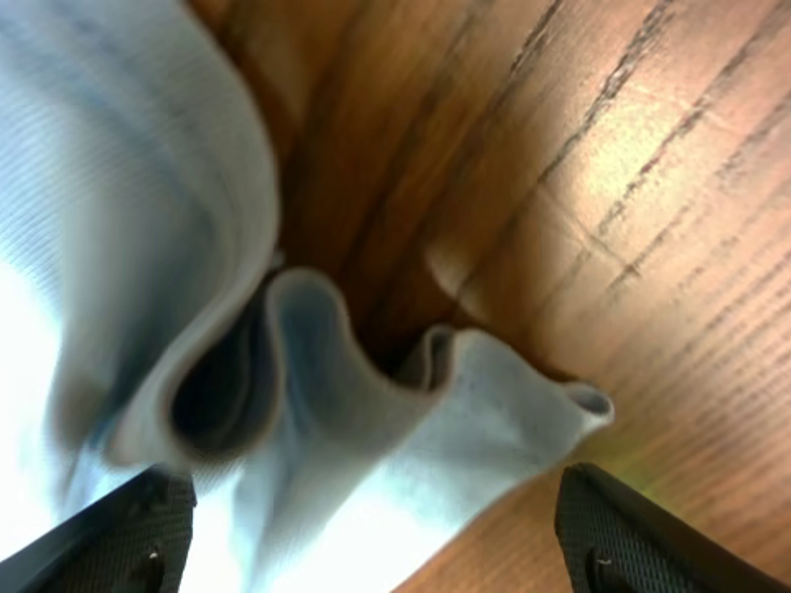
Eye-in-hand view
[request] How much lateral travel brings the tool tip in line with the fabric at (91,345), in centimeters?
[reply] left by 4.4 centimeters
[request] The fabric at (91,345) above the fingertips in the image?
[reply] yes
